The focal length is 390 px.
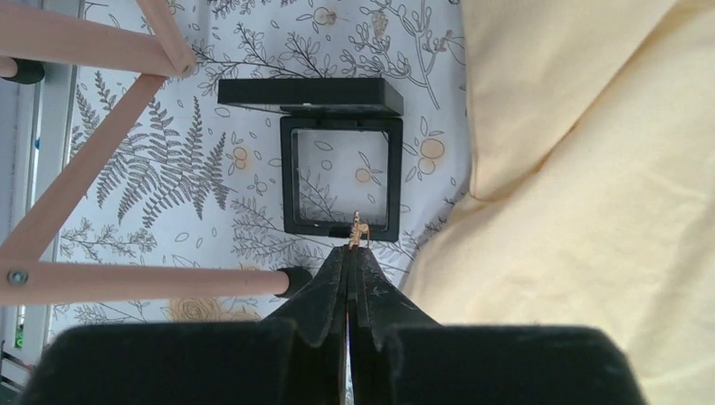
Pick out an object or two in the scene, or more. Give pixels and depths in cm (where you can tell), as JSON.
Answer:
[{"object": "open black display case", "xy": [342, 180], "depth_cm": 22.8}, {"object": "tiny brooch", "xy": [358, 233]}]

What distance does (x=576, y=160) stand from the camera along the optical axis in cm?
17.5

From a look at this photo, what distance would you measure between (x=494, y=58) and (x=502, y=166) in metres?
0.050

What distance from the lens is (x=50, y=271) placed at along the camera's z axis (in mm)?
118

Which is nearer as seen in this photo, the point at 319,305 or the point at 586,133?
the point at 319,305

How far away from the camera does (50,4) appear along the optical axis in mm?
248

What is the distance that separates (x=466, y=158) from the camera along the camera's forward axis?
0.211 m

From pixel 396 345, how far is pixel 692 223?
22.9 cm

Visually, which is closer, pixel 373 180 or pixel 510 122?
pixel 510 122

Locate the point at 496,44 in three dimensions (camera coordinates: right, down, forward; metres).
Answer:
(0.063, -0.071, 0.175)

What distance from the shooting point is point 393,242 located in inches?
8.92

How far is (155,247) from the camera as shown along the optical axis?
0.274 meters

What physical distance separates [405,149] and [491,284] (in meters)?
0.089

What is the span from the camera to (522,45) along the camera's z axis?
17.0cm

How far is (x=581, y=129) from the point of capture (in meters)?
0.173

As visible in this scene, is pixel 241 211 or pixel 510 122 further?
pixel 241 211

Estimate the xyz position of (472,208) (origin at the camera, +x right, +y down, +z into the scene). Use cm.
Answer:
(6.0, 0.3, 20.1)

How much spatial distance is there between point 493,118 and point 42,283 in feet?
0.605
